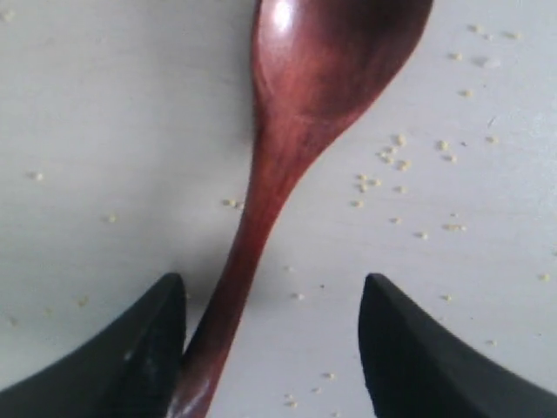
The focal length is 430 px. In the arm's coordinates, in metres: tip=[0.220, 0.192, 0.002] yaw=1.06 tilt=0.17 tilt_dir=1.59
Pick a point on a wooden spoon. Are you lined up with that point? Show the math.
Wooden spoon: at (300, 95)
Going straight down, the gripper lands at: (268, 283)
Error right in the image ≈ 0.005 m
Error up in the image ≈ 0.058 m
Image right, in the arm's axes = (cos(yaw), sin(yaw)) = (cos(1.06), sin(1.06)) = (0.489, 0.872)
Image up, in the arm's axes = (-sin(yaw), cos(yaw)) = (-0.872, 0.489)
Move = error right · image right + error up · image up = 0.005 · (0.489, 0.872) + 0.058 · (-0.872, 0.489) = (-0.048, 0.033) m
Goal = tip + move = (0.220, 0.192) + (-0.048, 0.033) = (0.172, 0.225) m
Length of the move = √((-0.048)² + 0.033²) = 0.058 m
Lined up (within 0.02 m)? 0.058 ≥ 0.02, so no
